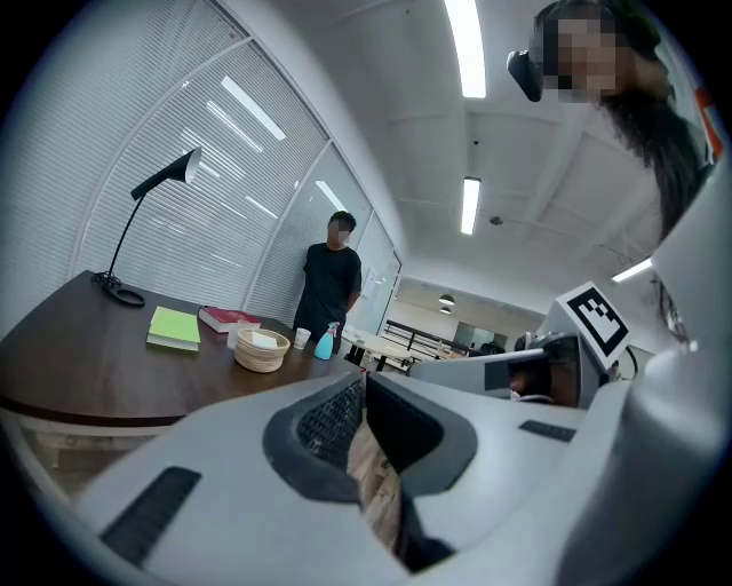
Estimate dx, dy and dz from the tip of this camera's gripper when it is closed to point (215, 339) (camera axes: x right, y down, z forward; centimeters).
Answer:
(-55.7, 12.8, 39.5)

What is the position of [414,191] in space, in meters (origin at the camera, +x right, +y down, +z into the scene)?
(0.932, -1.863, 2.943)

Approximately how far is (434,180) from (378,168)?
109.8 cm

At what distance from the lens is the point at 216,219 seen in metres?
0.779

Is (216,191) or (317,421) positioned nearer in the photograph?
(317,421)

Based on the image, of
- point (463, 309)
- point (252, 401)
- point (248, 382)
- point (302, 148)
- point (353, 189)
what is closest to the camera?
point (252, 401)

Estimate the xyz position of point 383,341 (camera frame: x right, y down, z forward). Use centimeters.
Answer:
(22.5, 63.0, 204.6)

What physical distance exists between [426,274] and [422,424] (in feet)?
13.275

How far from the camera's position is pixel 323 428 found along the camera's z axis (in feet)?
0.213

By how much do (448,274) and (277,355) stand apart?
3.837 metres

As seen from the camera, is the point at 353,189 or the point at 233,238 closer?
the point at 233,238

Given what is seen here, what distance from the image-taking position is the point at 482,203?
249.3 centimetres

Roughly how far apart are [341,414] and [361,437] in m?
1.614

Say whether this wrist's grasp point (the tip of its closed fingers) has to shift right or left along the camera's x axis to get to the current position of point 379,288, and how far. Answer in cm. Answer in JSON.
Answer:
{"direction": "right", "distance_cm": 24.9}

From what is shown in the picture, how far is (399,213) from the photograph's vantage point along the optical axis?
302.3cm

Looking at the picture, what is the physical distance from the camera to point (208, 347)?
431 millimetres

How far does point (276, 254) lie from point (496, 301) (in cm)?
397.4

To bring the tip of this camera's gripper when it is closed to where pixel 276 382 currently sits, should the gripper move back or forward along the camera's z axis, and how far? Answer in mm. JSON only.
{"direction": "forward", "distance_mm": 330}

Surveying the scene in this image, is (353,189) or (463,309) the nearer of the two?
(353,189)

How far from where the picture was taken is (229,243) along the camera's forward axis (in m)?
0.890

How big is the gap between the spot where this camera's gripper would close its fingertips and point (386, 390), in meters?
0.025

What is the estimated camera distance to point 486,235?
3.125m

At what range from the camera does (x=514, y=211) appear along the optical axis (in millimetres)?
2268

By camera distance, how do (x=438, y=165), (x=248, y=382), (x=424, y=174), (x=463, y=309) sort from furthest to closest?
(x=463, y=309)
(x=424, y=174)
(x=438, y=165)
(x=248, y=382)

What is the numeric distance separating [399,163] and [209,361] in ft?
10.762

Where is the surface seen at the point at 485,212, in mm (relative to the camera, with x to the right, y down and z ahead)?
(2209, -1432, 2642)

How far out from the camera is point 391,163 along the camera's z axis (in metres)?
2.288
